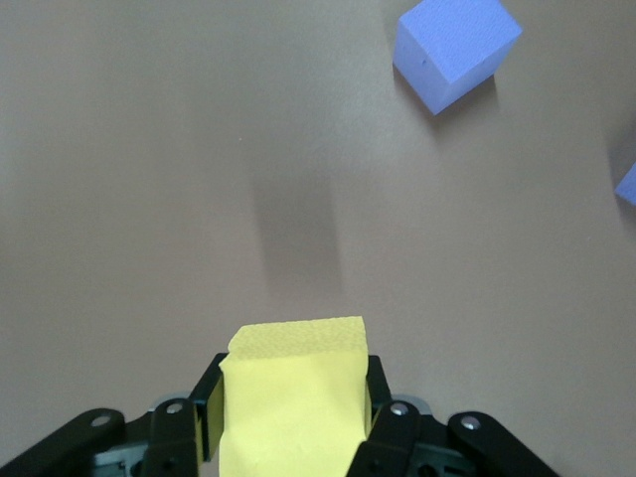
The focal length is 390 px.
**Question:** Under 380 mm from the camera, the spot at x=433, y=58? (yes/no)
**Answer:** Yes

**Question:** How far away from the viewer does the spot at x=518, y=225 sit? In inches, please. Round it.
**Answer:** The spot at x=518, y=225 sits about 12 in away.

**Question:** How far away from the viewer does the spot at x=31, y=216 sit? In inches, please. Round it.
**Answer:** Roughly 14 in.

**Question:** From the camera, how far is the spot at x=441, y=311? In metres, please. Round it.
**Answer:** Its depth is about 0.32 m.

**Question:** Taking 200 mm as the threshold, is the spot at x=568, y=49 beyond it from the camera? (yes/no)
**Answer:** Yes

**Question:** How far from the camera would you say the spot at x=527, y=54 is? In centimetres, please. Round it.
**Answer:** I'd estimate 32 cm.

